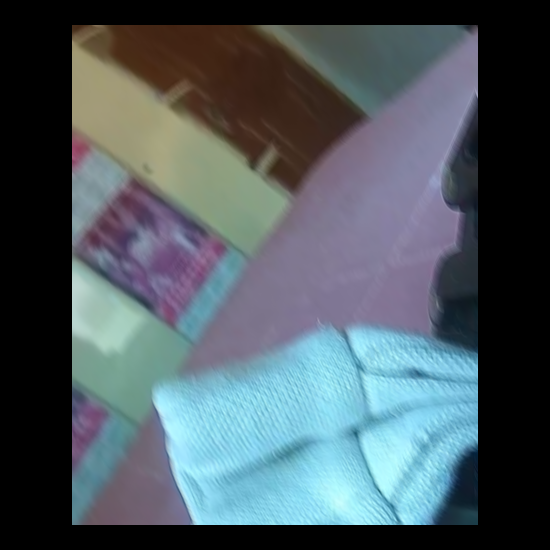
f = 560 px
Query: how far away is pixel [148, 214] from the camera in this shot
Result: 6.6 ft
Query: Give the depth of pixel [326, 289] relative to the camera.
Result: 2.3 ft
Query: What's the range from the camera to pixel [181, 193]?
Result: 6.8 ft
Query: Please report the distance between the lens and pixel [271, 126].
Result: 9.5 ft
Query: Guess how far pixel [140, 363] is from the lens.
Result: 6.0 ft
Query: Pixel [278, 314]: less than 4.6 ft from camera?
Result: yes
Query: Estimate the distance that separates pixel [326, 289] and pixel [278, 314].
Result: 0.5 ft
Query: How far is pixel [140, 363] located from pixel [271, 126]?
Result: 5.2 ft
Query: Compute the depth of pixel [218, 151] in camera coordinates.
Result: 7.2 ft
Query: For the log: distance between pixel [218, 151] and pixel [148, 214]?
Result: 1.3 ft
